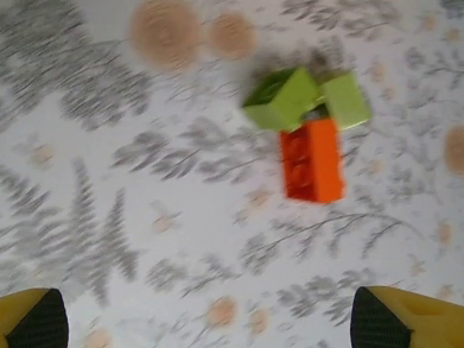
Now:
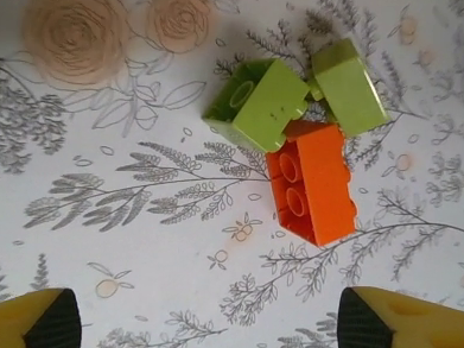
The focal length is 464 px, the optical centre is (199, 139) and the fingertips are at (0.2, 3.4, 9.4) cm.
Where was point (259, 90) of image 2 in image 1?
[287, 84]
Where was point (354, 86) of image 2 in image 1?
[348, 94]
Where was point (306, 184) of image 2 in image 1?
[311, 159]
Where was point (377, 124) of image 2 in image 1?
[355, 133]
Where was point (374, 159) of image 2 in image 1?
[352, 161]
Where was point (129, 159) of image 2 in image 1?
[188, 129]
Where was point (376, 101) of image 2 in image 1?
[362, 107]
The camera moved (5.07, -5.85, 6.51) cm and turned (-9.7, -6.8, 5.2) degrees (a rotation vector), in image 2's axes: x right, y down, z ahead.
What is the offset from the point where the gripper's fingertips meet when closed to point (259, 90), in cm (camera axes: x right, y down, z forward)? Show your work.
Match in image 1: (287, 84)
Lens distortion: small
With the camera's turn undone = (287, 84) rotated by (9.7, 6.8, -5.2) degrees = (341, -12)
Shift in y = -12 - 90 = -102 px
Pixels from centre = -12 - 139 = -151 px
Depth = (focal length * move down - pixels from centre * move ahead) / shift = (464 * (-5.85) - (-151) * 6.51) / (-102) = (-2714.4 - (-983.01)) / (-102) = -1731.39 / (-102) = 17.0 cm
Right of the camera = (x - centre x) * depth / focal length = (259 - 199) * 17.0 / 464 = 2.2 cm
Down from the camera = (y - centre y) * depth / focal length = (90 - 139) * 17.0 / 464 = -1.8 cm
From the fingertips = (right, down, depth) - fingertips = (2.2, -1.8, 17.0) - (0.2, 3.4, 9.4) = (2.0, -5.2, 7.6) cm
Between the fingers? no
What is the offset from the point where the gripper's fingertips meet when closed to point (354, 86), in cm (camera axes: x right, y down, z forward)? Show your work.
Match in image 1: (348, 94)
Lens distortion: small
With the camera's turn undone = (348, 94) rotated by (9.7, 6.8, -5.2) degrees = (409, -9)
Shift in y = -9 - 86 = -95 px
Pixels from centre = -9 - 139 = -148 px
Depth = (focal length * move down - pixels from centre * move ahead) / shift = (464 * (-5.85) - (-148) * 6.51) / (-95) = (-2714.4 - (-963.48)) / (-95) = -1750.92 / (-95) = 18.4 cm
Right of the camera = (x - centre x) * depth / focal length = (354 - 199) * 18.4 / 464 = 6.1 cm
Down from the camera = (y - centre y) * depth / focal length = (86 - 139) * 18.4 / 464 = -2.1 cm
From the fingertips = (right, down, depth) - fingertips = (6.1, -2.1, 18.4) - (0.2, 3.4, 9.4) = (5.9, -5.5, 9.0) cm
Between the fingers? no
